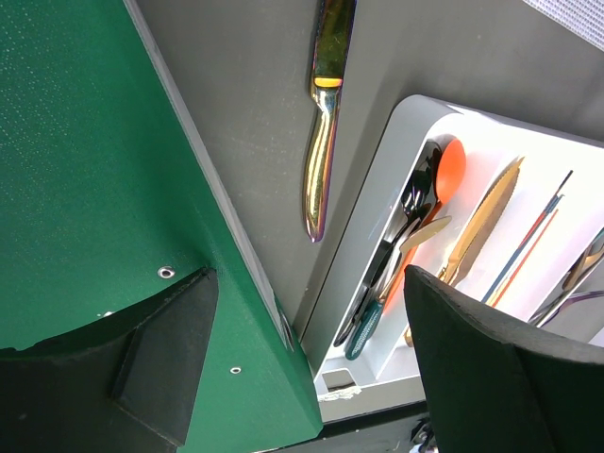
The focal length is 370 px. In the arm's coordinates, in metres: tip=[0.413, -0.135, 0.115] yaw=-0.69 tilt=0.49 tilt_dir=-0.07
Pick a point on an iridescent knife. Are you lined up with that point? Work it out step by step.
Iridescent knife: at (336, 16)
Where the gripper would land: (246, 177)
Error right in the image ≈ 0.051 m
Error up in the image ≈ 0.084 m
Image right, in the arm's axes = (cos(yaw), sin(yaw)) = (cos(-0.69), sin(-0.69)) = (0.771, -0.637)
Image up, in the arm's axes = (-sin(yaw), cos(yaw)) = (0.637, 0.771)
Move = error right · image right + error up · image up = 0.051 · (0.771, -0.637) + 0.084 · (0.637, 0.771) = (0.093, 0.032) m
Target = tip + move = (0.413, -0.135) + (0.093, 0.032) = (0.506, -0.103) m
Length of the move = √(0.093² + 0.032²) = 0.098 m
Lined up (within 0.02 m)? 0.098 ≥ 0.02, so no
